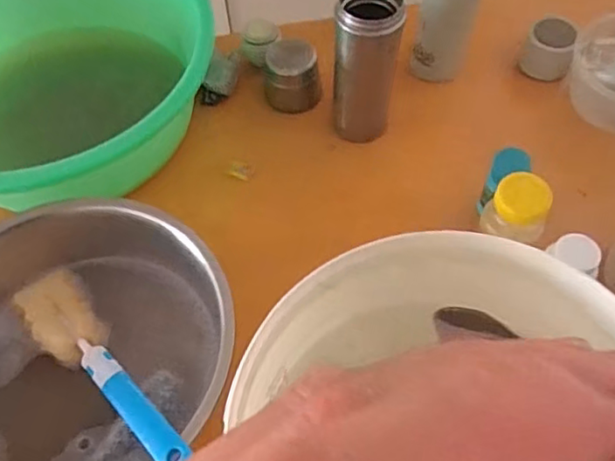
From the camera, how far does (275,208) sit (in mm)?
735

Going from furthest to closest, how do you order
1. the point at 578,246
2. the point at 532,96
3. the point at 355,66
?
the point at 532,96 > the point at 355,66 > the point at 578,246

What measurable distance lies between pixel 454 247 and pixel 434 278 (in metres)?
0.024

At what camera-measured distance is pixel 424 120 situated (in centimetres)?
76.5

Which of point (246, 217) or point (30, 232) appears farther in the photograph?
point (246, 217)

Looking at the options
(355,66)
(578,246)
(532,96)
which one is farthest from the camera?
(532,96)

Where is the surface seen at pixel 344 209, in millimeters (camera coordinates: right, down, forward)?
(45, -25, 747)

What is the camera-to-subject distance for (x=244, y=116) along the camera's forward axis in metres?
0.761

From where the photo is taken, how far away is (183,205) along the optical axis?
715 millimetres

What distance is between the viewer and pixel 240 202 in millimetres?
729

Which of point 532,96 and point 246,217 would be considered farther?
point 532,96

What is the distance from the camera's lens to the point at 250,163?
0.742 meters

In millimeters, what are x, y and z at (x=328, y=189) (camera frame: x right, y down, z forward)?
(26, -49, 744)

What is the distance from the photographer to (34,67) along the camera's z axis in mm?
785

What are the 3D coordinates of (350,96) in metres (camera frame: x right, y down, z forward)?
(0.051, -0.160, 0.739)

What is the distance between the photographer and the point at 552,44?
769 millimetres

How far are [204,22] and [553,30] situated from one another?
424mm

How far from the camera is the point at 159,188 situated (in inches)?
28.20

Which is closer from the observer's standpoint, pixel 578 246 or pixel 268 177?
pixel 578 246

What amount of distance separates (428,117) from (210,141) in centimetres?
26.9

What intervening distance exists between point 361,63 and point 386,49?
0.033m

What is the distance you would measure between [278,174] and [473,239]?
37.8cm

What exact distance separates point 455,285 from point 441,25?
1.453 ft
